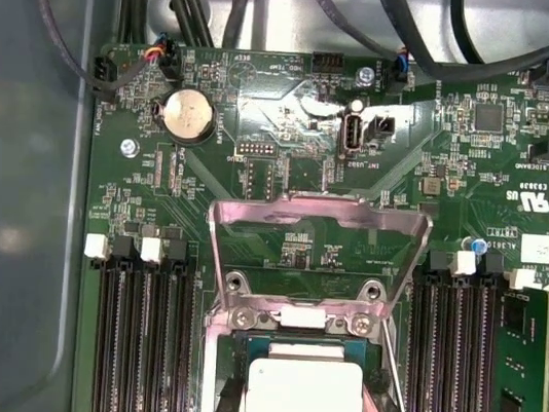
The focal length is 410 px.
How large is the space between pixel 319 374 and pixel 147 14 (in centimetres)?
17.3

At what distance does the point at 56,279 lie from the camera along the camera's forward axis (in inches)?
5.96

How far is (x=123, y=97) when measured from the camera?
0.171 metres

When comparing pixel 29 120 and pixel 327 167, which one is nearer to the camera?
pixel 29 120

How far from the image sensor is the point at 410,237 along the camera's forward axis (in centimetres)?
16.4

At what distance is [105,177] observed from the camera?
0.168 metres

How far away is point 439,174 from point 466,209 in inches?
0.72

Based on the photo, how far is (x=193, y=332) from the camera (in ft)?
0.529

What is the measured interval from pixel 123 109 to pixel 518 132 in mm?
163

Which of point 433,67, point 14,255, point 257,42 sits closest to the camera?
point 14,255

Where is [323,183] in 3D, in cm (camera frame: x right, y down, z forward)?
(2.0, -0.9, 16.7)

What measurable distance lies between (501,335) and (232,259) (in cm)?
10.8

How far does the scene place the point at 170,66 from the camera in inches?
6.32

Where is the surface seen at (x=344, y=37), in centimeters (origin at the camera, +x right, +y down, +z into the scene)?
(3.2, -7.5, 18.5)

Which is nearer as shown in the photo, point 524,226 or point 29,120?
point 29,120

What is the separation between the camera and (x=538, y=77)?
165 millimetres

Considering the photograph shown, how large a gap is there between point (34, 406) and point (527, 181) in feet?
0.680

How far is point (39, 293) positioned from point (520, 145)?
194 millimetres

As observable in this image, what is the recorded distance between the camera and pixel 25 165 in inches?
5.12

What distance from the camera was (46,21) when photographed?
5.21 inches

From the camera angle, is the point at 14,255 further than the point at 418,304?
No

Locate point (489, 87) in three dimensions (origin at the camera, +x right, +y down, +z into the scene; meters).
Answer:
(0.090, -0.049, 0.169)

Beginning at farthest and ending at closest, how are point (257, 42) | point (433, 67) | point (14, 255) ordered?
point (257, 42) > point (433, 67) > point (14, 255)
